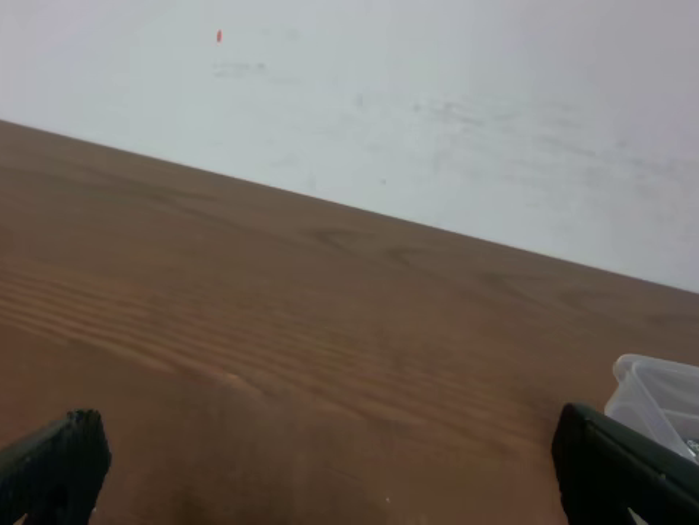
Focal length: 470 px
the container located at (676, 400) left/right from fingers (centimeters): right: 21.6
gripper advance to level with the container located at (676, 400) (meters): 0.148
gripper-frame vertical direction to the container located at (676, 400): down
